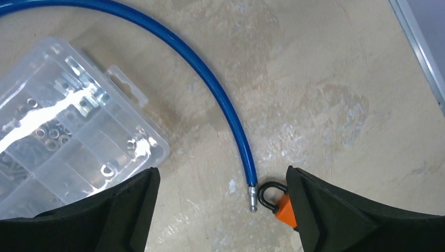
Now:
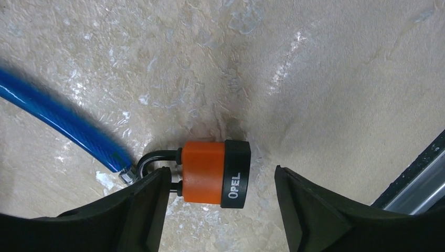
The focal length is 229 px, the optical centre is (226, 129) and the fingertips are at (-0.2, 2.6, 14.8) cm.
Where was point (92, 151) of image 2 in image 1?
[243, 157]
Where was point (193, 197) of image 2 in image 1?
[282, 218]
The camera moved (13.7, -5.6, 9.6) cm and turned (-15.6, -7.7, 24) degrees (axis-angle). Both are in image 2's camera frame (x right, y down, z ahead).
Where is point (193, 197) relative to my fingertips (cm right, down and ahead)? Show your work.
Same point in image 1: (282, 218)
Lens distortion: small
With the camera's turn undone = (282, 218) rotated by (15.6, 7.7, -24) degrees = (331, 120)
Parallax in x = 331 - 193 = 138 px
Pixels from centre = 331 - 226 = 105 px
Depth = (focal length * move right - pixels from centre * move ahead) / parallax = (229 * 13.7 - 105 * 9.6) / 138 = (3137.3 - 1008) / 138 = 2129.3 / 138 = 15.4 cm
Right of the camera = (x - centre x) * depth / focal length = (193 - 226) * 15.4 / 229 = -2.2 cm
Down from the camera = (y - centre y) * depth / focal length = (197 - 129) * 15.4 / 229 = 4.6 cm
Offset = (right, down, depth) - fingertips = (-2.2, 4.6, 15.4) - (-0.2, 2.6, 14.8) = (-2.0, 2.0, 0.6) cm
Between the fingers? maybe
